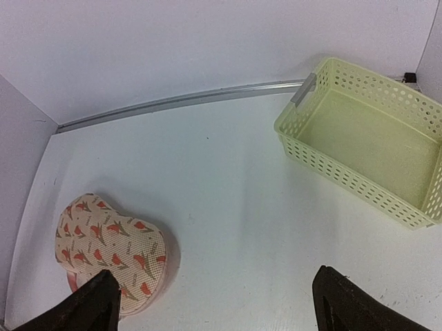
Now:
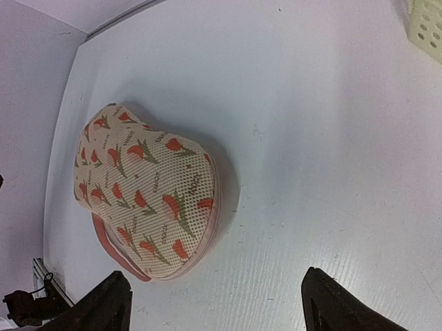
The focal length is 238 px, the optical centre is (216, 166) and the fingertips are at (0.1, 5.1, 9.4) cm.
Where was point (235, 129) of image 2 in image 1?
[177, 216]
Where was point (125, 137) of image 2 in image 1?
[104, 219]
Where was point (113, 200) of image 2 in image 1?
[94, 261]
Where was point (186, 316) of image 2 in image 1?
out of view
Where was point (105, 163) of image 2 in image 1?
[88, 235]
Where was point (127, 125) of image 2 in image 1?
[104, 210]
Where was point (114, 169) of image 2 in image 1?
[96, 240]
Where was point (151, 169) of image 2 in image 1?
[125, 240]
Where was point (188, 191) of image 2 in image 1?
[150, 252]
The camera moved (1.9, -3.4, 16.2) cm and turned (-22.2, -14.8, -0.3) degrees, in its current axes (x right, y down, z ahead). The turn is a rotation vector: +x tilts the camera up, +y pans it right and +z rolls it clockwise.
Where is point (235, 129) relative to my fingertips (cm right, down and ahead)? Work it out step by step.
In image 1: (177, 216)
Lens distortion: small
With the camera's turn undone = (177, 216) rotated by (22.2, 14.8, 0.3) degrees = (240, 122)
Shift in y = 122 - 129 = -7 px, too small to triangulate
Depth by eye ≈ 26.8 cm
Right of the camera = (x - centre x) × depth / focal length = (235 - 216) × 26.8 / 238 = 2.1 cm
Down from the camera = (y - centre y) × depth / focal length = (129 - 166) × 26.8 / 238 = -4.2 cm
Offset = (right, down, depth) - fingertips = (2.1, -4.2, 26.8) - (0.1, 5.1, 9.4) = (2.0, -9.3, 17.4) cm
If I closed now, would that point be between the fingertips? no
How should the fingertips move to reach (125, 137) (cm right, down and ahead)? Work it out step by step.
In image 1: (104, 219)
Lens distortion: too large to triangulate
Depth by eye ≈ 28.7 cm
Right of the camera ≈ -11.6 cm
Down from the camera ≈ -3.7 cm
Offset = (right, down, depth) - fingertips = (-11.6, -3.7, 28.7) - (0.1, 5.1, 9.4) = (-11.7, -8.8, 19.3) cm
If I closed now, would that point be between the fingertips? no
